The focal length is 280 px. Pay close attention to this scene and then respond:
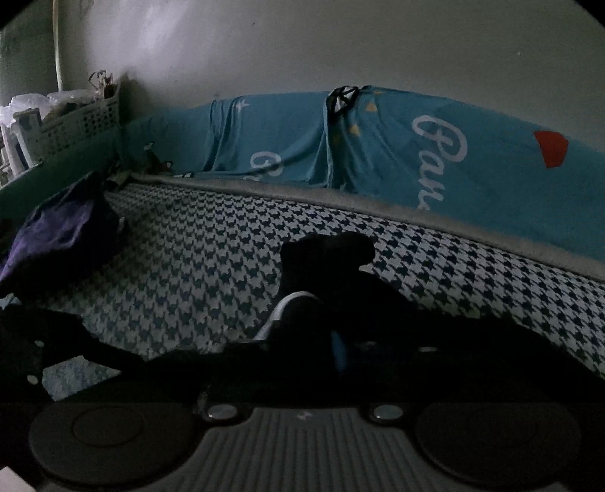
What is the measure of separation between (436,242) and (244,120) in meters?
0.400

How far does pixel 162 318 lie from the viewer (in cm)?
27.3

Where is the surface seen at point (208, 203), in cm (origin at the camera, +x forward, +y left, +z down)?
(47.4, 17.0, -10.2)

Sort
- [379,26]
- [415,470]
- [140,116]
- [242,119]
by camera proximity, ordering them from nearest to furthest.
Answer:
1. [415,470]
2. [379,26]
3. [242,119]
4. [140,116]

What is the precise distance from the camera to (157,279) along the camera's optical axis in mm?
324

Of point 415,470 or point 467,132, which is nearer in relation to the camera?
point 415,470

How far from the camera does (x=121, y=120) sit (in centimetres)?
79.7

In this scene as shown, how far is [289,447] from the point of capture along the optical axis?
4.6 centimetres

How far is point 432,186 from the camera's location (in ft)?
1.168

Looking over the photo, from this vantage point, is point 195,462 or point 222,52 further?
point 222,52

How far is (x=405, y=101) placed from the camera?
34.5 cm

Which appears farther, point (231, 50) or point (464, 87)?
point (231, 50)

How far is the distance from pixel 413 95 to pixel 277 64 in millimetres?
298

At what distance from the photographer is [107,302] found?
293 mm

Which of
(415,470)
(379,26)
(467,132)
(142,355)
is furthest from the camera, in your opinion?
(379,26)

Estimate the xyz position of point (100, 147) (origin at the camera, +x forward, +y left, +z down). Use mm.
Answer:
(635, 614, -344)

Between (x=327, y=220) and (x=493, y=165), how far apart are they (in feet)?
0.817

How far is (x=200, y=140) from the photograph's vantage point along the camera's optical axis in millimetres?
547

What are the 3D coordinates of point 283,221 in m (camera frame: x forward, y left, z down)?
(0.394, 0.029, -0.057)

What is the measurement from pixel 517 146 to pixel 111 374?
0.549 metres

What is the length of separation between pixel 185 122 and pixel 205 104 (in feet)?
0.223

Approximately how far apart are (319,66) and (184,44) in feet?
1.341

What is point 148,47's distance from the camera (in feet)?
1.887
